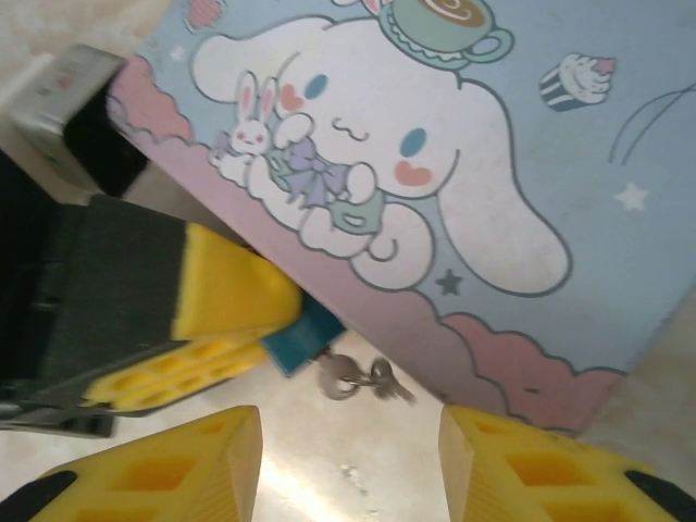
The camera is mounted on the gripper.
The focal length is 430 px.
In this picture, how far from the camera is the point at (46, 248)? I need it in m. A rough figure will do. Depth: 0.13 meters.
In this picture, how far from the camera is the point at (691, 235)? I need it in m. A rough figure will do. Depth: 0.08 meters.
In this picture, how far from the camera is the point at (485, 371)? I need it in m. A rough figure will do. Depth: 0.10 meters.
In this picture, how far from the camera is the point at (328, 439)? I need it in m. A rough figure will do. Depth: 0.18 meters.
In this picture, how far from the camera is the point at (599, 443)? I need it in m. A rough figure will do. Depth: 0.15 meters.
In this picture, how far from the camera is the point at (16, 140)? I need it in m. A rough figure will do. Depth: 0.14 meters.
